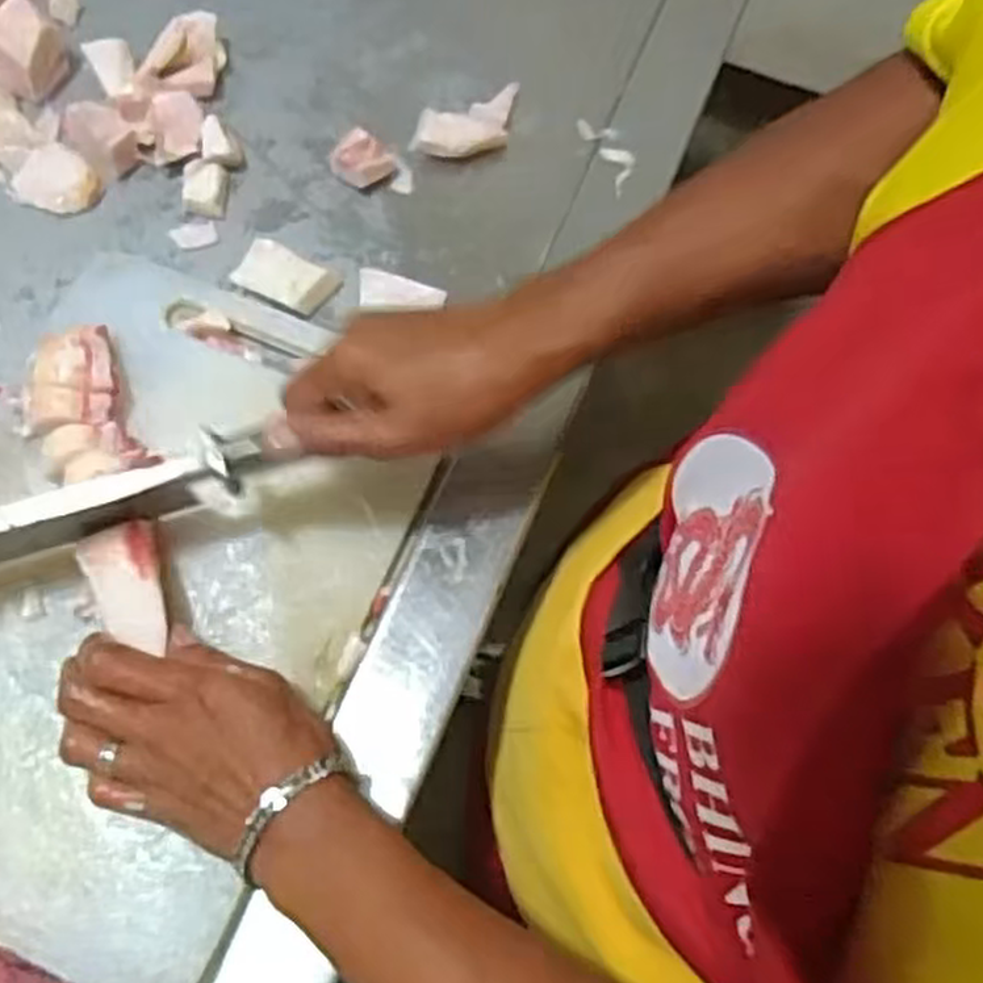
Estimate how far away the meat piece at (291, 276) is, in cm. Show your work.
Edge pixels: (243, 256), (328, 300)
Actual span ~ 5.7 cm
Span in the image = sqrt((328 - 243)**2 + (300 - 256)**2) = 96 px
Focal length ~ 980 px
Depth = focal length * actual span / span in the image = 980 * 5.7 / 96 = 58.2 cm
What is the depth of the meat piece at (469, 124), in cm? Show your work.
Edge pixels: (410, 146), (513, 114)
Actual span ~ 6.8 cm
Span in the image = sqrt((513 - 410)**2 + (146 - 114)**2) = 108 px
Depth = focal length * actual span / span in the image = 980 * 6.8 / 108 = 61.7 cm
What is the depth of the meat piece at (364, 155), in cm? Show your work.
Edge pixels: (340, 138), (390, 182)
Actual span ~ 4.2 cm
Span in the image = sqrt((390 - 340)**2 + (182 - 138)**2) = 67 px
Depth = focal length * actual span / span in the image = 980 * 4.2 / 67 = 61.4 cm
